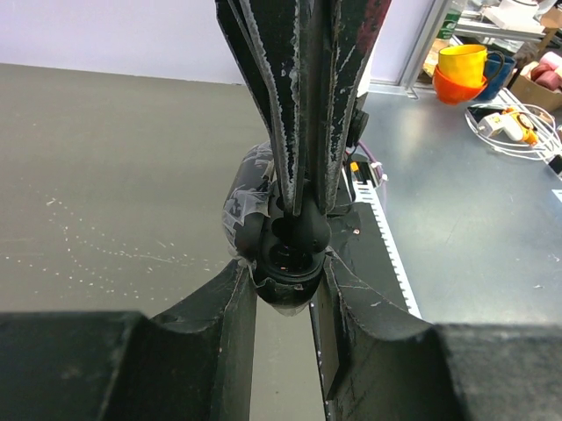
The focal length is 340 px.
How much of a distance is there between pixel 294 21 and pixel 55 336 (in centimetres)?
7.4

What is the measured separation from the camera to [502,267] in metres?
0.460

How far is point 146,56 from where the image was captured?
666 mm

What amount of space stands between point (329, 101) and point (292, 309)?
6.9cm

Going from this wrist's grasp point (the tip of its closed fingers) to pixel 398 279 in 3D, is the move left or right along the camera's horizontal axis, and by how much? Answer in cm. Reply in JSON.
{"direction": "right", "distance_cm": 13.8}

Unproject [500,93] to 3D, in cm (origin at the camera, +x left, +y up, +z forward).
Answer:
(-49.8, 27.2, 78.4)

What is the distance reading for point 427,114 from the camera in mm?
707

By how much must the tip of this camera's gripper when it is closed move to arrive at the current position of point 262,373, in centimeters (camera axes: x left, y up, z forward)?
(2.3, -13.9, 18.2)

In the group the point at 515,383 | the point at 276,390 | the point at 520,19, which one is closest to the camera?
the point at 515,383

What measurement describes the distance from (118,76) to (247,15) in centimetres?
66.4

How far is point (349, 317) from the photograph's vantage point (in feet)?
0.242

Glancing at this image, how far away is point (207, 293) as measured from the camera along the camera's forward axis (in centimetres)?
9.3

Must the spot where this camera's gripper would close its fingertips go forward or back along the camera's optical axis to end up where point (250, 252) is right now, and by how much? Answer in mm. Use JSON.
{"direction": "back", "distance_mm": 41}

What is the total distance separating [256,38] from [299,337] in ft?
1.091

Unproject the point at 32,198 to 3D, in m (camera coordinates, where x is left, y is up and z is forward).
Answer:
(0.315, 0.015, 0.423)

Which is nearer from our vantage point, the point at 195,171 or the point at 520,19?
the point at 195,171

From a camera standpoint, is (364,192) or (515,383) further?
(364,192)

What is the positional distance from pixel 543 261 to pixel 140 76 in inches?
28.92

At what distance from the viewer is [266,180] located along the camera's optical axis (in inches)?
4.51

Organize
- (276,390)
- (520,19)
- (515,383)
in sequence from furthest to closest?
(520,19) > (276,390) > (515,383)

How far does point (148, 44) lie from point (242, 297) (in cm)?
70.1

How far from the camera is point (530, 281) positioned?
45.2 cm

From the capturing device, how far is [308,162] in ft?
0.342

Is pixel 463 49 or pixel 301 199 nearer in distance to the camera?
pixel 301 199

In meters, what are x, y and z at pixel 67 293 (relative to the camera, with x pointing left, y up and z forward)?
(0.226, -0.085, 0.352)

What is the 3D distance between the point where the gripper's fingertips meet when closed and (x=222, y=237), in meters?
0.292

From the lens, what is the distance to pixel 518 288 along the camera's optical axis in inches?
17.34
